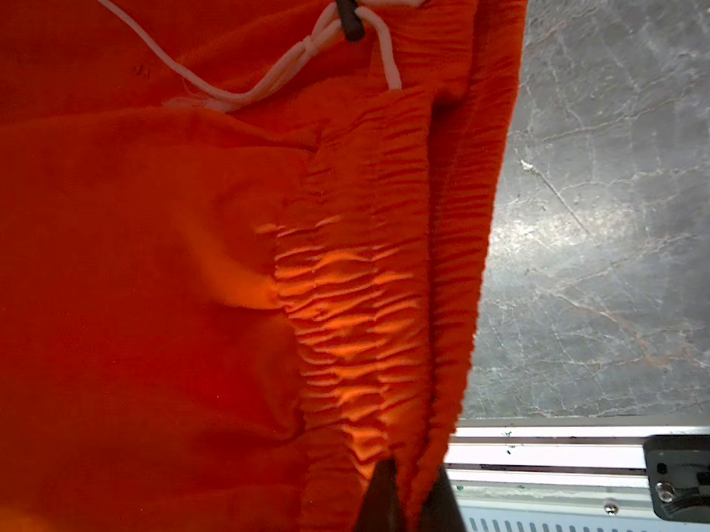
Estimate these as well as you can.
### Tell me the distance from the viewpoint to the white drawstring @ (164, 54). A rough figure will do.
27 cm

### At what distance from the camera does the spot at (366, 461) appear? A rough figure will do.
10 cm

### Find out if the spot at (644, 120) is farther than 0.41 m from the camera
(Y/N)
N

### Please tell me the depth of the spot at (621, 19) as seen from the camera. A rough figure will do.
19 cm

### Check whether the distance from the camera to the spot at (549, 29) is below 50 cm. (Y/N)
Y

